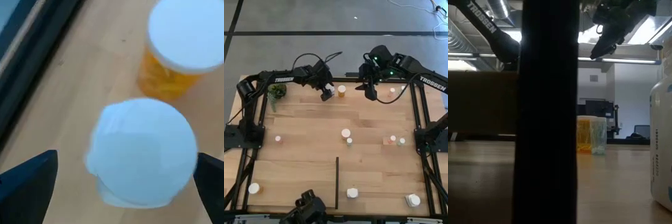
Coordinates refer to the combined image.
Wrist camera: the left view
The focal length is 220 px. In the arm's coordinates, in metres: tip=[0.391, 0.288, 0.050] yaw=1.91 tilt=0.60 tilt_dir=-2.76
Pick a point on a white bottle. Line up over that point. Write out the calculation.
White bottle: at (141, 152)
Spot straight below the gripper: (126, 162)
Offset right in the picture: about 0.005 m
Offset up in the picture: about 0.001 m
Picture right, in the arm's axes = (cos(yaw), sin(yaw)) = (cos(1.91), sin(1.91)) = (-0.333, 0.943)
Picture up, in the arm's axes = (-sin(yaw), cos(yaw)) = (-0.943, -0.333)
Move = offset right * picture right + offset up * picture up = 0.005 * (-0.333, 0.943) + 0.001 * (-0.943, -0.333) = (-0.003, 0.004) m
Target = tip + move = (0.391, 0.288) + (-0.003, 0.004) = (0.388, 0.292) m
Length of the move = sqrt((-0.003)^2 + 0.004^2) = 0.005 m
Already lined up (within 0.02 m)? 0.005 < 0.02, so yes
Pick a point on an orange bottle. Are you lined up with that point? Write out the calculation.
Orange bottle: at (186, 45)
Spot straight below the gripper: (126, 162)
Offset right in the picture: about 0.030 m
Offset up in the picture: about 0.056 m
Picture right, in the arm's axes = (cos(yaw), sin(yaw)) = (cos(1.91), sin(1.91)) = (-0.333, 0.943)
Picture up, in the arm's axes = (-sin(yaw), cos(yaw)) = (-0.943, -0.333)
Move = offset right * picture right + offset up * picture up = 0.030 * (-0.333, 0.943) + 0.056 * (-0.943, -0.333) = (-0.063, 0.010) m
Target = tip + move = (0.391, 0.288) + (-0.063, 0.010) = (0.328, 0.298) m
Length of the move = sqrt((-0.063)^2 + 0.010^2) = 0.064 m
Lined up (within 0.02 m)? 0.064 >= 0.02, so no
